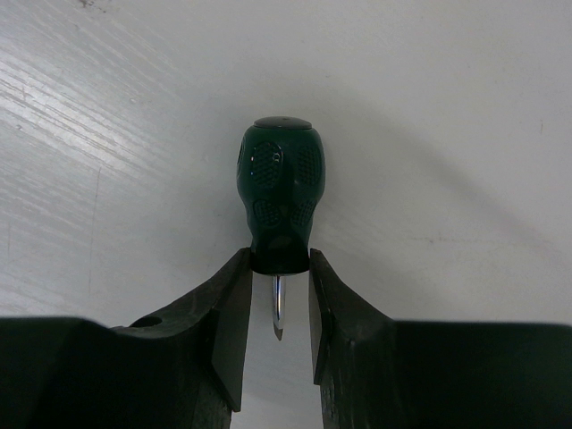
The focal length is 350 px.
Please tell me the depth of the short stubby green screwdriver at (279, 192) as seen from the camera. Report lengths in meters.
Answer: Looks like 0.122 meters.
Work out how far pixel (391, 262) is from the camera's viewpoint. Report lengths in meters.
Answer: Depth: 0.178 meters.
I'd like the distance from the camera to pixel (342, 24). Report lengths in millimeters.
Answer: It's about 146 millimeters away.
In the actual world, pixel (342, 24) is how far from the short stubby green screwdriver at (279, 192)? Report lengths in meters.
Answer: Around 0.080 meters.
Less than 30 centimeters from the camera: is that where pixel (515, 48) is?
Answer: Yes
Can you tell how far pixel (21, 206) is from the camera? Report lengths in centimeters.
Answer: It's 12.8 centimeters away.
